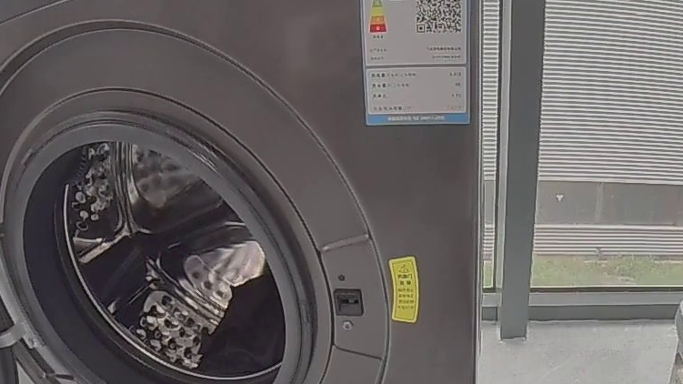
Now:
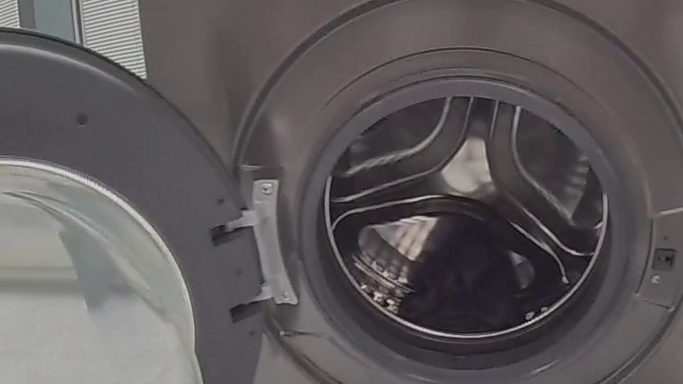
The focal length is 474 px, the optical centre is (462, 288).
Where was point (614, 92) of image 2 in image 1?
[230, 110]
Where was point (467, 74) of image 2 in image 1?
[90, 118]
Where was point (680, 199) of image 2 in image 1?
[346, 229]
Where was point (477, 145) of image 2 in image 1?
hidden
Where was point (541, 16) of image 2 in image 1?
[138, 43]
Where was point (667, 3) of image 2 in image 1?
out of view
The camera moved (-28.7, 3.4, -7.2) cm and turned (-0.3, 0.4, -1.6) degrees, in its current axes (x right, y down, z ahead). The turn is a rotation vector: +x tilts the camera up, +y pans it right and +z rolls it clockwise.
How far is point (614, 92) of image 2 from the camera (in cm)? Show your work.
In image 1: (230, 110)
Lens distortion: too large to triangulate
Depth ≈ 36.8 cm
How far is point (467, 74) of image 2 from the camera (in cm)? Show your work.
In image 1: (90, 118)
Lens distortion: too large to triangulate
Depth ≈ 36.2 cm
